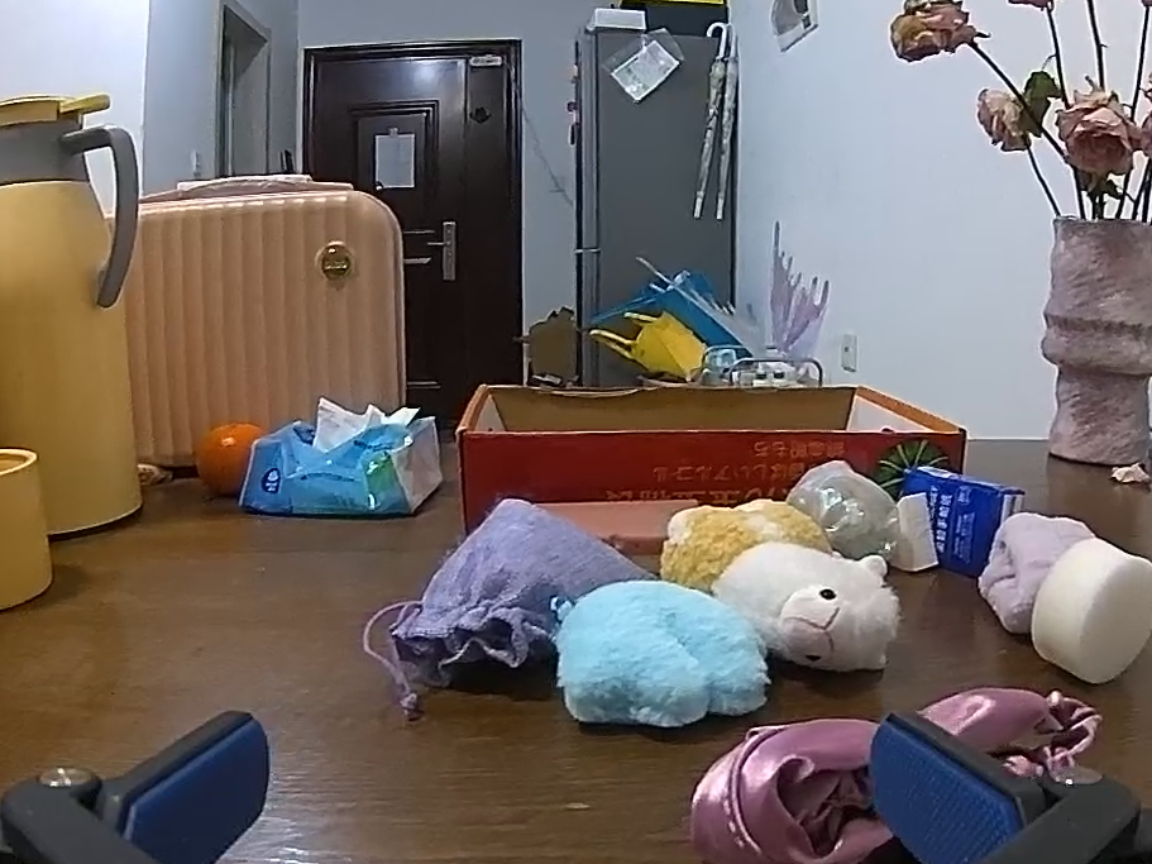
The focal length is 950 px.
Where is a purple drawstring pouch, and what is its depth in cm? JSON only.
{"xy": [508, 587], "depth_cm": 40.5}
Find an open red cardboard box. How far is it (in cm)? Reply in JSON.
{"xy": [702, 440], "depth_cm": 57.6}
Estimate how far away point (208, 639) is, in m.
0.44
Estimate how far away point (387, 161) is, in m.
4.80
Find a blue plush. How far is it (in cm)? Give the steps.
Location: (660, 654)
Edge pixels: (558, 654), (763, 654)
Apparent size = 763 - 558 = 205 px
Real size ≈ 8.1 cm
Depth = focal length × real size / apparent size = 950 × 8.1 / 205 = 37.5 cm
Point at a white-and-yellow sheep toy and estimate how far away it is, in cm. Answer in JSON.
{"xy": [803, 591], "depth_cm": 38.4}
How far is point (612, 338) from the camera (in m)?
3.13
